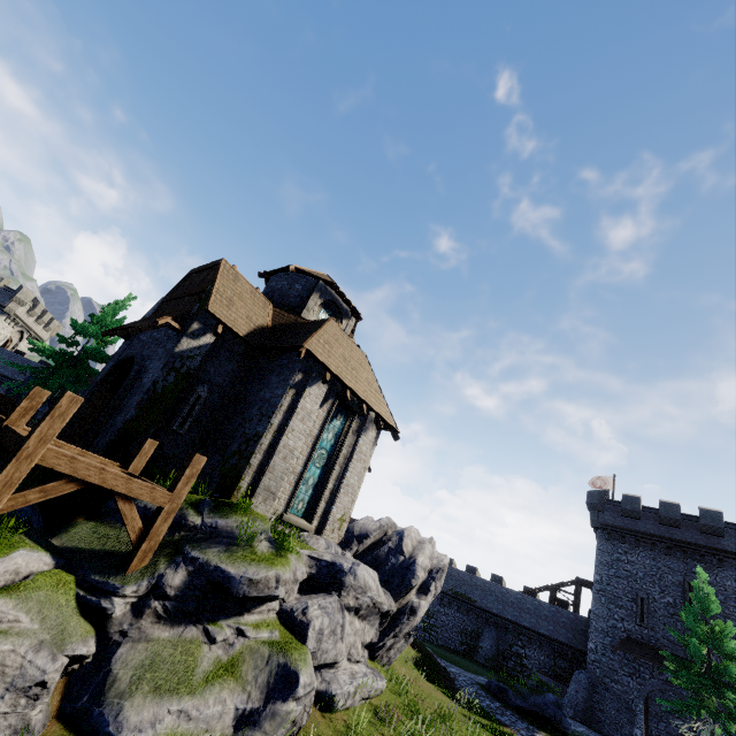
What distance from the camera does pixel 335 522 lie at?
48.9 feet

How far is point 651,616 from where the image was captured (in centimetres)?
2789

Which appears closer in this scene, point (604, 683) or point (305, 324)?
point (305, 324)

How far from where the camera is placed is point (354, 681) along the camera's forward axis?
10.5 metres

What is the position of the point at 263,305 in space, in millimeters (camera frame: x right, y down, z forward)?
(-4940, -2975, 17469)

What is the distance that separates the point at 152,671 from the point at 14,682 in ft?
7.25

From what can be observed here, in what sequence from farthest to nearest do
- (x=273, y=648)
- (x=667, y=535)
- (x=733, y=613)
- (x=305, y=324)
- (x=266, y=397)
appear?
1. (x=667, y=535)
2. (x=733, y=613)
3. (x=305, y=324)
4. (x=266, y=397)
5. (x=273, y=648)

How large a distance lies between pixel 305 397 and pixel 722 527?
3414 centimetres

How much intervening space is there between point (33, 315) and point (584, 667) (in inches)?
2669

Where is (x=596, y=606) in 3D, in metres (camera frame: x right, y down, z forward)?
(18.53, 19.37, 29.88)

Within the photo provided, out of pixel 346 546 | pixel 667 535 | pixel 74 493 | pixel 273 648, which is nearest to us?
pixel 273 648

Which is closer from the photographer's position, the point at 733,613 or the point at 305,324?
the point at 305,324

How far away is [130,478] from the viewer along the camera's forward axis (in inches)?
315

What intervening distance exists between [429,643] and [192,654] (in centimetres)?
3545

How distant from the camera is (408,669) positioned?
1811 centimetres

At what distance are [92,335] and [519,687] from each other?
1304 inches

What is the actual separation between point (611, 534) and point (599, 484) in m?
9.18

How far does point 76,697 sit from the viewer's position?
263 inches

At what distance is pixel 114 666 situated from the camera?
280 inches

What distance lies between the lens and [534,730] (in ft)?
60.4

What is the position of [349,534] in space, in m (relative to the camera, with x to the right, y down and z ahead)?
(-0.81, 7.11, 15.73)

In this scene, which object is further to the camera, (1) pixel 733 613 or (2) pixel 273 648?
(1) pixel 733 613

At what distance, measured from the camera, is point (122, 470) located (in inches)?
413
